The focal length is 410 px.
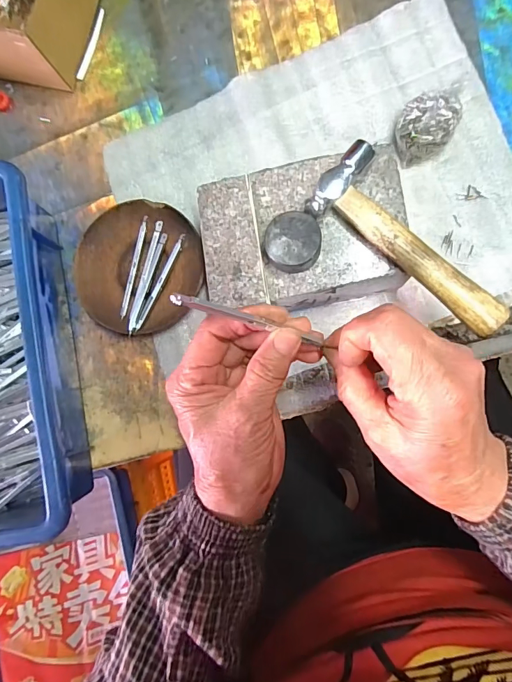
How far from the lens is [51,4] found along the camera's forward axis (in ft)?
1.15

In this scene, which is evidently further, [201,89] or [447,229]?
[201,89]

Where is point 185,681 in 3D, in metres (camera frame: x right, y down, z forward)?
(-0.042, 0.202, 0.245)

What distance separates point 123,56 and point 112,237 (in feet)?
0.59

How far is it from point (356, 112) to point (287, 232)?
6.56 inches

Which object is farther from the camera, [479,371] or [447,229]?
[447,229]

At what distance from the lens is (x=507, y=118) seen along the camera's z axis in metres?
0.35

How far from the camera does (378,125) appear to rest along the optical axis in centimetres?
35.8

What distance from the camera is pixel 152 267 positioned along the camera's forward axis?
1.187 ft

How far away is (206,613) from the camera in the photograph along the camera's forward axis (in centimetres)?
23.0

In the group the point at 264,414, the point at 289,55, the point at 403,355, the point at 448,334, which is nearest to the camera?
the point at 403,355

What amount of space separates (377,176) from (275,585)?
0.37 metres

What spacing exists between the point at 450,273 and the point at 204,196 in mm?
182

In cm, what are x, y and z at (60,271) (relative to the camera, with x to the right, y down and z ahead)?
(-17.9, -6.3, 37.6)

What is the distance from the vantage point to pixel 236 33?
1.247 ft

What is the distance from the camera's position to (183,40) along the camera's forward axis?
1.280ft

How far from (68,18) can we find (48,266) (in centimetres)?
22.4

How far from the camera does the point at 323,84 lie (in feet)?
1.20

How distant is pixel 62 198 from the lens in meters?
0.39

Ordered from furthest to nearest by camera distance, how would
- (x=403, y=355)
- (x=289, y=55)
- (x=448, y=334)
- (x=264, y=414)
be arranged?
1. (x=289, y=55)
2. (x=448, y=334)
3. (x=264, y=414)
4. (x=403, y=355)

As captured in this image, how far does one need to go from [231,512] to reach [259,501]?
0.068ft

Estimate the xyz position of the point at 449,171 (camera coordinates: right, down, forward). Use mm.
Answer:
(163, -143, 348)

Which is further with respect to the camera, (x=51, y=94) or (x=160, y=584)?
(x=51, y=94)
